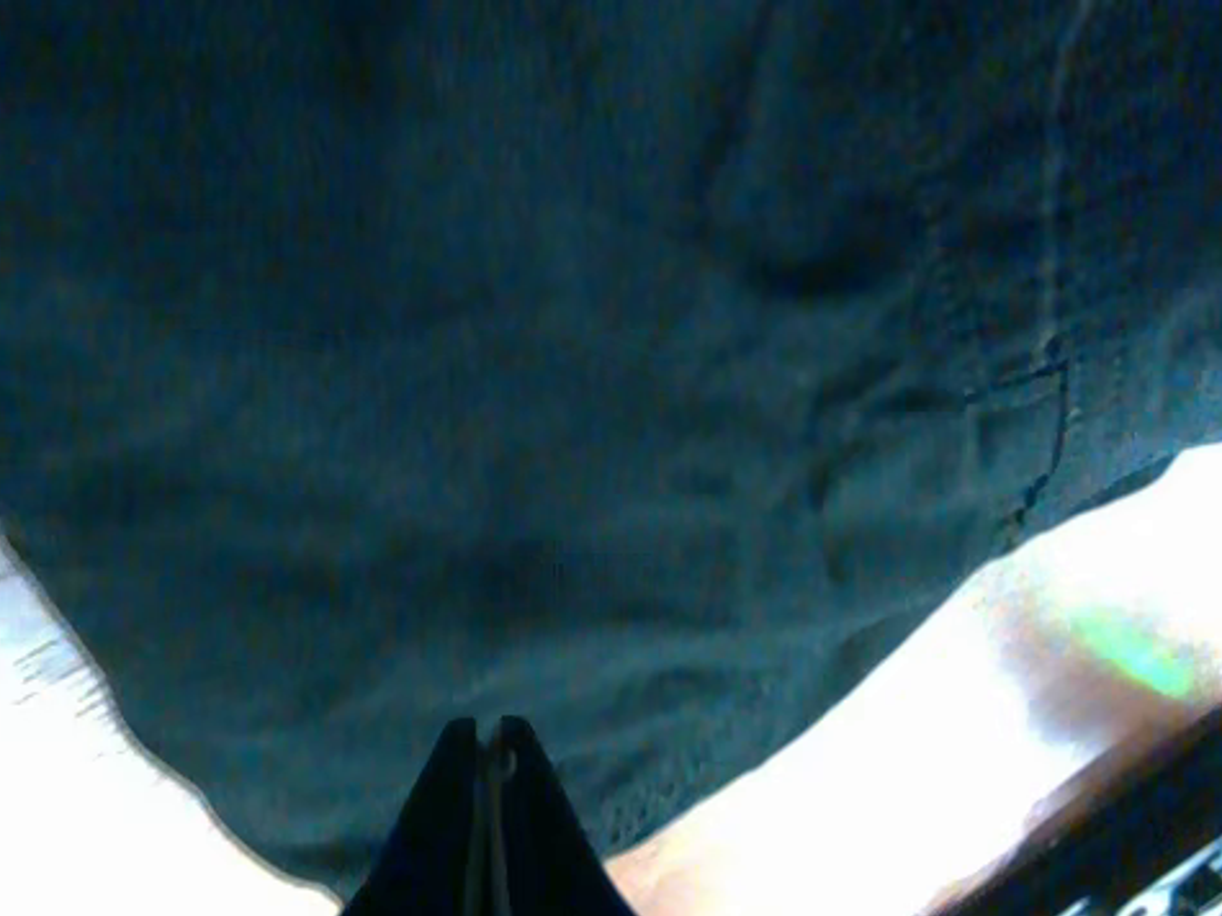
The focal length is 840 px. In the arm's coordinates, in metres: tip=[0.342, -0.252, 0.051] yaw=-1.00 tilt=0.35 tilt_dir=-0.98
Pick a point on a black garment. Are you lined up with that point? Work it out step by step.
Black garment: pixel (502, 356)
Going straight down, the gripper lands at: (372, 515)
Offset right in the picture: about 0.025 m
Offset up in the picture: about 0.026 m
Picture right, in the arm's axes = (cos(yaw), sin(yaw)) = (cos(-1.00), sin(-1.00)) = (0.540, -0.841)
Picture up, in the arm's axes = (-sin(yaw), cos(yaw)) = (0.841, 0.540)
Move = offset right * picture right + offset up * picture up = 0.025 * (0.540, -0.841) + 0.026 * (0.841, 0.540) = (0.035, -0.007) m
Goal = tip + move = (0.342, -0.252) + (0.035, -0.007) = (0.377, -0.259) m
Distance to move = sqrt(0.035^2 + (-0.007)^2) = 0.036 m
Lined up (within 0.02 m)? 0.036 >= 0.02, so no
